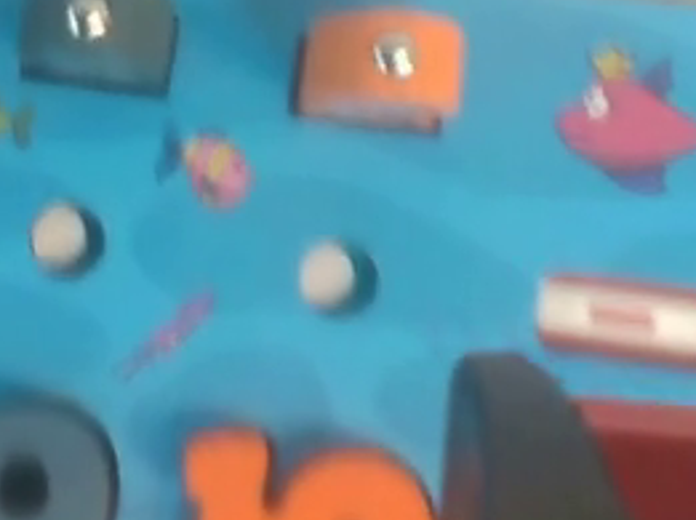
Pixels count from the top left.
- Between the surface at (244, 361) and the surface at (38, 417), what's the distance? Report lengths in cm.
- 3.5 cm or so.
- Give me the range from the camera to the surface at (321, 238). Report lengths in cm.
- 26.7 cm from the camera.
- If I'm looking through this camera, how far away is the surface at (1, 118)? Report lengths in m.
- 0.263 m or so.
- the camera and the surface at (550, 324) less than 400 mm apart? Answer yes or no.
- yes
